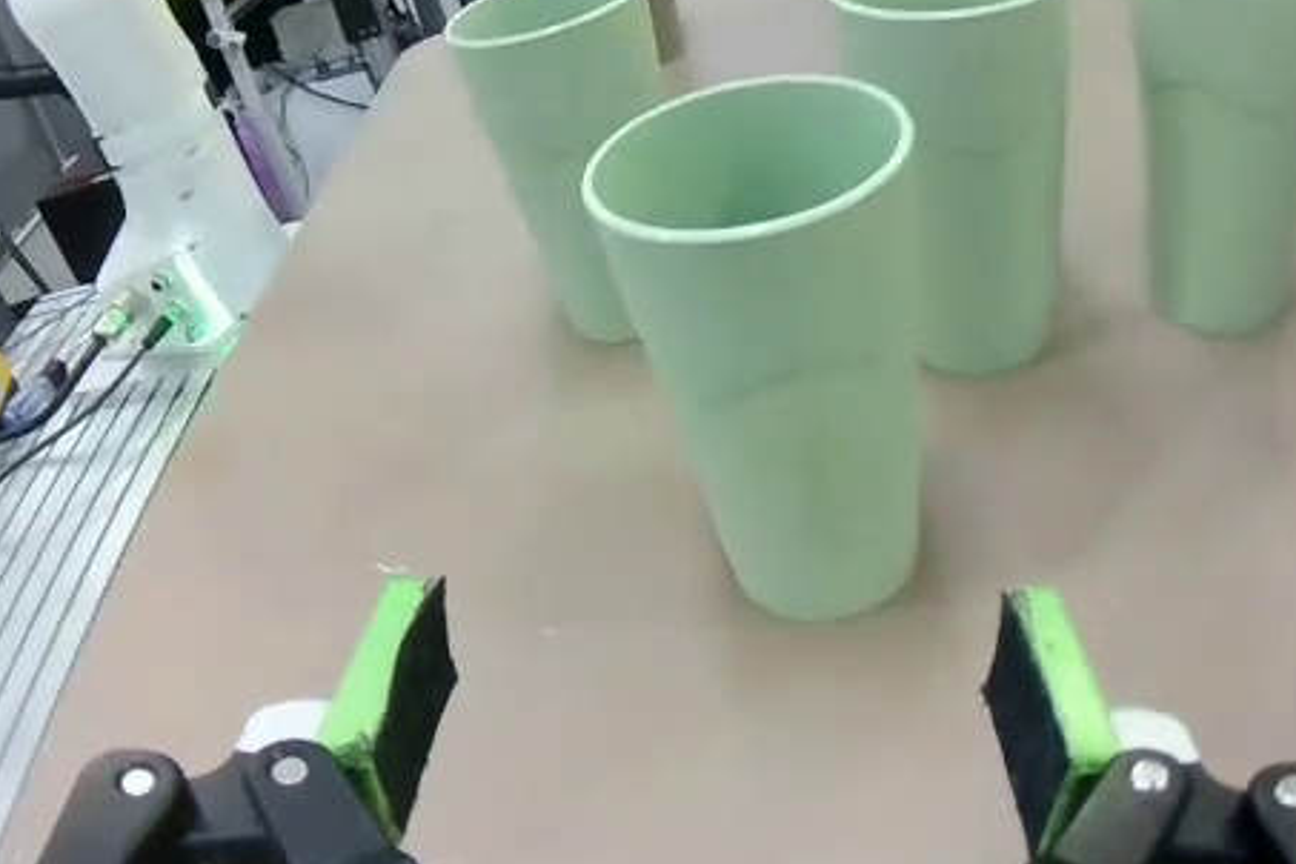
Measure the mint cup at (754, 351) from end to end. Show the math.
True size ≈ 16.8 cm
Opposite edges: (745, 85), (763, 605)
Apparent size = √((763 − 745)² + (605 − 85)²) = 520 px
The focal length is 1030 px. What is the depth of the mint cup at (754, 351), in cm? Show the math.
Distance = focal length × true size ÷ apparent size = 1030 × 16.8 ÷ 520 = 33.3 cm
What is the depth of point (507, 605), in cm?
37.0
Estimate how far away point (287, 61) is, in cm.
269.1
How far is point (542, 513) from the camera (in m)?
0.406
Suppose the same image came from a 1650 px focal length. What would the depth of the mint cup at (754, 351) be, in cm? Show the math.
Distance = focal length × true size ÷ apparent size = 1650 × 16.8 ÷ 520 = 53.3 cm
